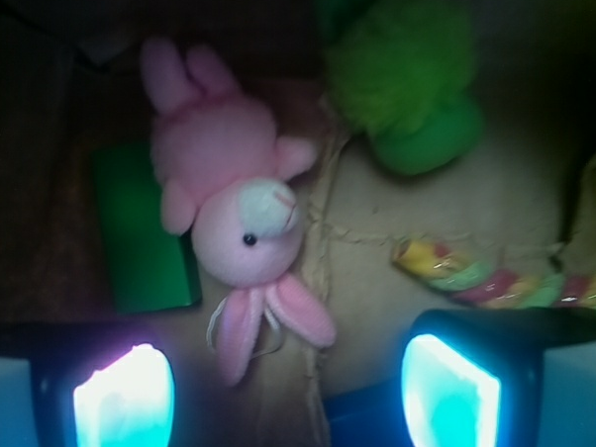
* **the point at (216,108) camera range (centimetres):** 13.1
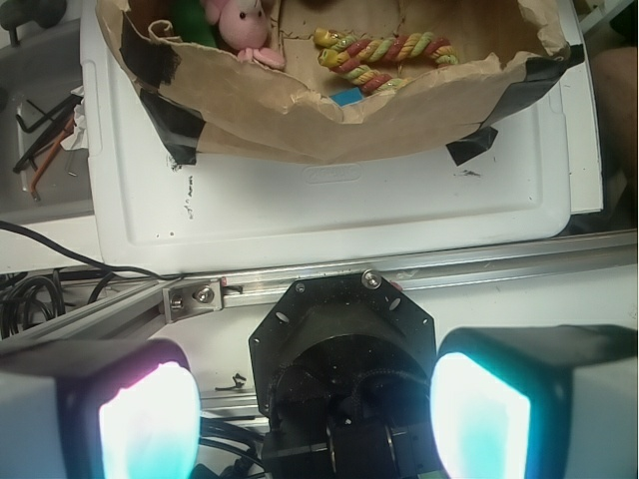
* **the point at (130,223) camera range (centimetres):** 28.8
